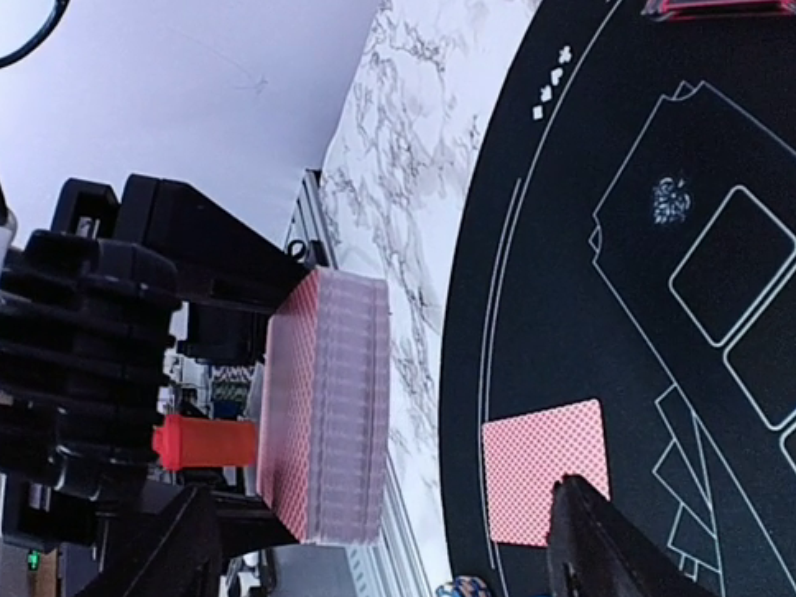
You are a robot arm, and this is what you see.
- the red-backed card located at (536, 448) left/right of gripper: right
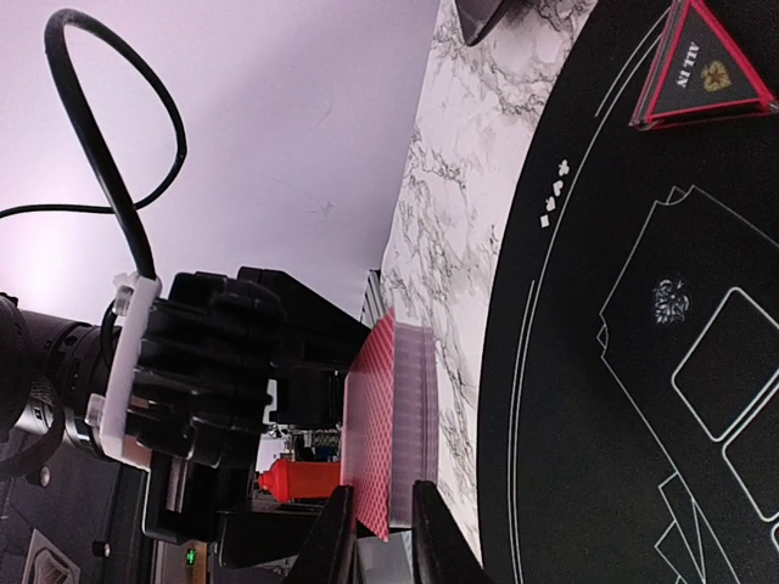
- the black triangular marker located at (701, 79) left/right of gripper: right
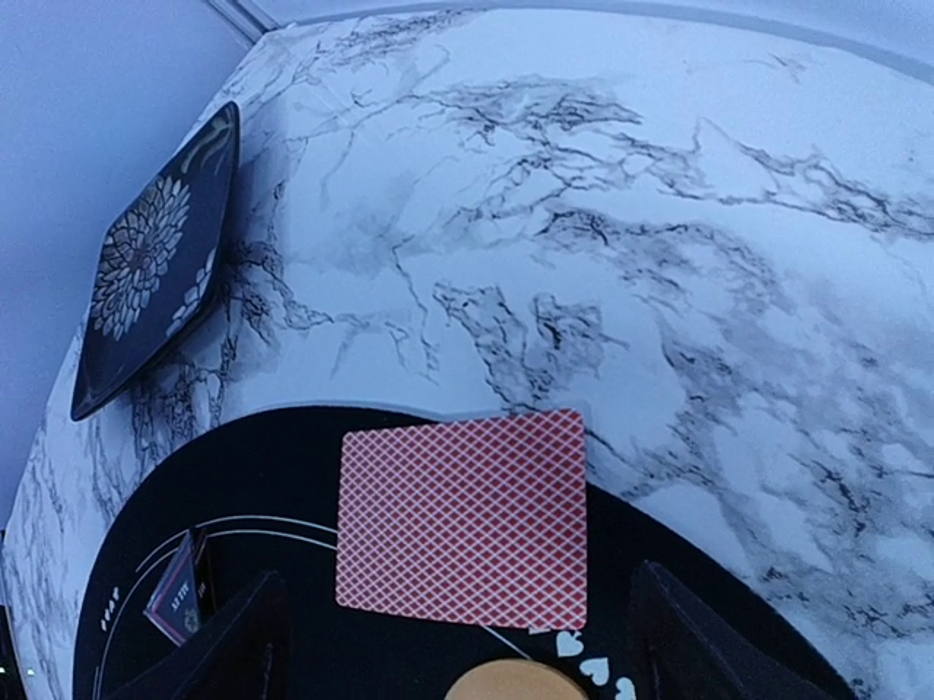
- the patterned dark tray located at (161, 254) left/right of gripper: left
